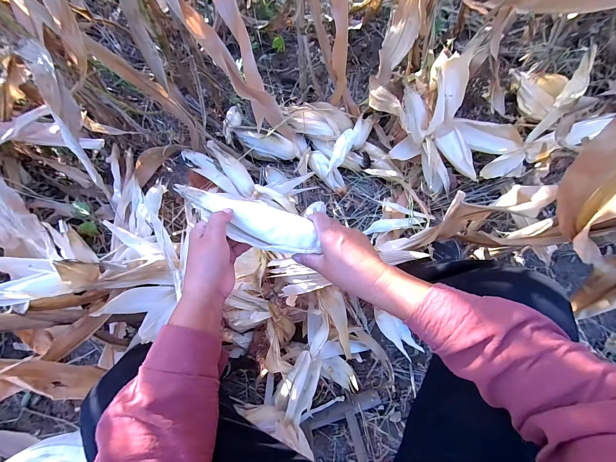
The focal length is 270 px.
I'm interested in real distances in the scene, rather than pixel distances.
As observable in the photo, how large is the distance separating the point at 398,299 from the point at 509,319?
0.10 m

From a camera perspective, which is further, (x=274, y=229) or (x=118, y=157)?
(x=118, y=157)

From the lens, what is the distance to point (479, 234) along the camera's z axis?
559 millimetres

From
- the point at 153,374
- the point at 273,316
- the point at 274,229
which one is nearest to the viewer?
the point at 153,374

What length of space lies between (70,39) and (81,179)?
1.284ft

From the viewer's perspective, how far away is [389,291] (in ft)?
0.98

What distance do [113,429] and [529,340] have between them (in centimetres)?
39.7

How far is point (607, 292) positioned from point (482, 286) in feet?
0.71

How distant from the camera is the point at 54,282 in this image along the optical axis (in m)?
0.55

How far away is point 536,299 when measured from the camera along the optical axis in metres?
0.30

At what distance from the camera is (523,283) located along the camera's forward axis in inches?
12.47

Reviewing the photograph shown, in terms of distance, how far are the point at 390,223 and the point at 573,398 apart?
0.53 metres

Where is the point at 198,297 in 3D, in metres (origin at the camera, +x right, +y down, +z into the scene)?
(-0.121, 0.073, 0.295)

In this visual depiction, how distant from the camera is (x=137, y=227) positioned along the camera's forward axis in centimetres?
73.8

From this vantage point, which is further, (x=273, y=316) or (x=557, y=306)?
(x=273, y=316)

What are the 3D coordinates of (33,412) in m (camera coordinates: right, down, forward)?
(-0.694, 0.459, 0.676)

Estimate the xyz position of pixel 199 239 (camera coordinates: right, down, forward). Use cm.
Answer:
(-12.8, 1.0, 31.4)

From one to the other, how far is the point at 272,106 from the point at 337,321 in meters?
0.55

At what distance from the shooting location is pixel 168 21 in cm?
66.1

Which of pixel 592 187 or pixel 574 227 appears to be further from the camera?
pixel 574 227

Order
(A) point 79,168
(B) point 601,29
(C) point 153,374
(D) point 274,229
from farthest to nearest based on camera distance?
(B) point 601,29, (A) point 79,168, (D) point 274,229, (C) point 153,374

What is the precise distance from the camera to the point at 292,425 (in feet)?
1.96

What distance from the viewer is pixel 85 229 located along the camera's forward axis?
0.74 m
